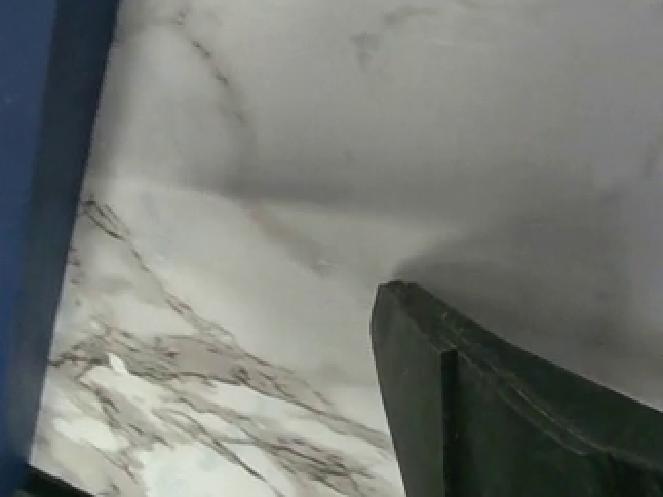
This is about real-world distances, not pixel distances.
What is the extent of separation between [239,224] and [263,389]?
4.7 cm

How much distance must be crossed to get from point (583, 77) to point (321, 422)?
10.3 centimetres

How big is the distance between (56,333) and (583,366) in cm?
13.7

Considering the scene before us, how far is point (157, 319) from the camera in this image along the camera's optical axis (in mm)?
192

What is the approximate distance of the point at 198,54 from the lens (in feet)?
0.461

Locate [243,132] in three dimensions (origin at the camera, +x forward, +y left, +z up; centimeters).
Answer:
(14.7, 1.6, 2.1)

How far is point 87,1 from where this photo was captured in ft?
0.430

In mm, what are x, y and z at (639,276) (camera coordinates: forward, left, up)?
(132, -47, -4)

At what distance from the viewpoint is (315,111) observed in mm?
138

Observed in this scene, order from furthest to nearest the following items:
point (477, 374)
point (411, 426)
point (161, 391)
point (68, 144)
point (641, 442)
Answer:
point (161, 391), point (68, 144), point (411, 426), point (477, 374), point (641, 442)

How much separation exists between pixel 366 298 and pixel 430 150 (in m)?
0.038

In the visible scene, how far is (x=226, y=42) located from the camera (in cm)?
13.7

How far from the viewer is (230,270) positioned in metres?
0.171

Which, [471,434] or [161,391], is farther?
[161,391]

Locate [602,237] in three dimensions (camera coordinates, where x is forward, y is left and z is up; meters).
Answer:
(0.131, -0.041, 0.002)

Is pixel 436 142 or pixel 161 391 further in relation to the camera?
pixel 161 391

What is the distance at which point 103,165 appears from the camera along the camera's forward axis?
6.62 inches

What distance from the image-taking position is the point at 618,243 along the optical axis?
5.12 inches

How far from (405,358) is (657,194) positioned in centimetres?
4.4

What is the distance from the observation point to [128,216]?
17.5cm

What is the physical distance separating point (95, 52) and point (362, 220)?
58mm

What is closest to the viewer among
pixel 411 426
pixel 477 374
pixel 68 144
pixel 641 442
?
pixel 641 442

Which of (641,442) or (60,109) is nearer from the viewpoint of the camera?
(641,442)
